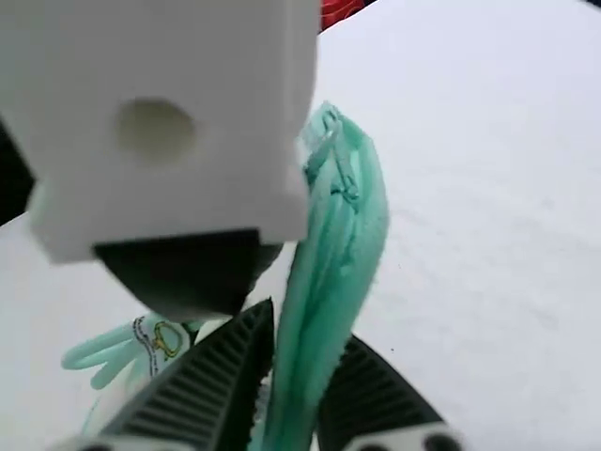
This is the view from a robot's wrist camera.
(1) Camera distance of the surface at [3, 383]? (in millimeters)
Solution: Close to 289 mm.
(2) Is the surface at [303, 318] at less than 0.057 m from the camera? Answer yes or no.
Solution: no
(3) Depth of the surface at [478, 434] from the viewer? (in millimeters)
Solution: About 199 mm.
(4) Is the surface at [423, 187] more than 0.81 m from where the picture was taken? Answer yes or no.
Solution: no
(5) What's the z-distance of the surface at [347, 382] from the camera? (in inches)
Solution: The surface at [347, 382] sits about 3.7 in away.
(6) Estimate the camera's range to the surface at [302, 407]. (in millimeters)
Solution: Roughly 96 mm from the viewpoint.
